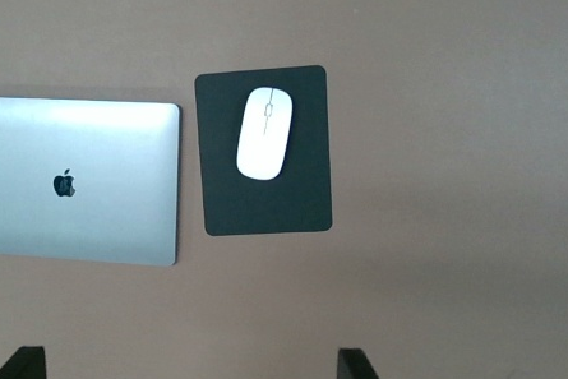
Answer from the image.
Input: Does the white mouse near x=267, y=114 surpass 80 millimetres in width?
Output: no
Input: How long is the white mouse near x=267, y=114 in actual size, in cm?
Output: 11.3 centimetres
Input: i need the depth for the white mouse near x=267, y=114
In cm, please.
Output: 60.1 centimetres
